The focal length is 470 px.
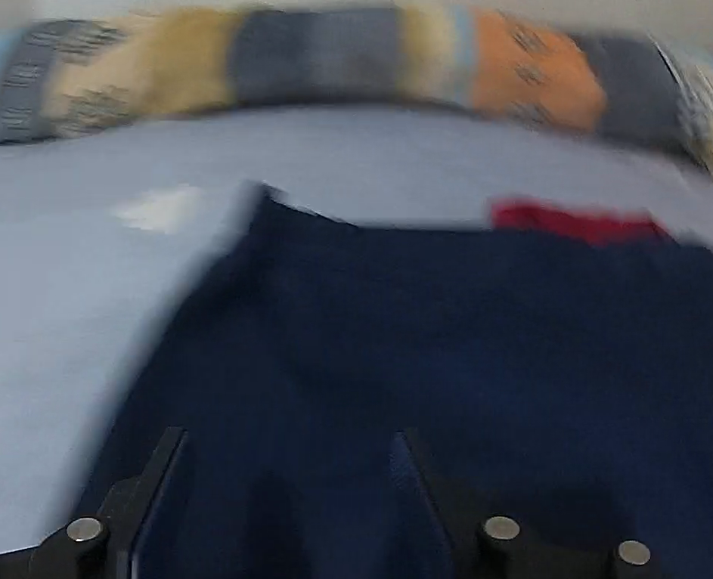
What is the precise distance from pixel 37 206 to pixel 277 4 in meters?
0.767

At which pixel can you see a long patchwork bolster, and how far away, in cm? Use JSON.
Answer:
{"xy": [299, 61], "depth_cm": 51.9}

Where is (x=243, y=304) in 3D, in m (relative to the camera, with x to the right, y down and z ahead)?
(-0.065, 0.008, 0.262)

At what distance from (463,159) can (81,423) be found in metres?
0.432

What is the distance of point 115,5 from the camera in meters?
0.861

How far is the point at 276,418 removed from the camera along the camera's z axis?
21.7 centimetres

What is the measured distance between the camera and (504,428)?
0.221 meters

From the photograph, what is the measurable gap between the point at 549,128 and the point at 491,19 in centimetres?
17.4

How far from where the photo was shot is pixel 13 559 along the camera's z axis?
0.184ft

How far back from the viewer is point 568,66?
0.516 m

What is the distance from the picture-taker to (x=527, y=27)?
1.834 feet

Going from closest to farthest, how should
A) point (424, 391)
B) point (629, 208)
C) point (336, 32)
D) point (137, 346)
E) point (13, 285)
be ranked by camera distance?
point (424, 391) → point (137, 346) → point (13, 285) → point (629, 208) → point (336, 32)

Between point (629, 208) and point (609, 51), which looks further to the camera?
point (609, 51)

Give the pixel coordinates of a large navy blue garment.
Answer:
[488,356]

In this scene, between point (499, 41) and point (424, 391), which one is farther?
point (499, 41)

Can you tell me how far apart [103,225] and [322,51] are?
329 millimetres

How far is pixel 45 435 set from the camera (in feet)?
0.714

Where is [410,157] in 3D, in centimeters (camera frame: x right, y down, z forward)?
(5.9, -13.8, 47.4)

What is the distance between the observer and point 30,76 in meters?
0.511
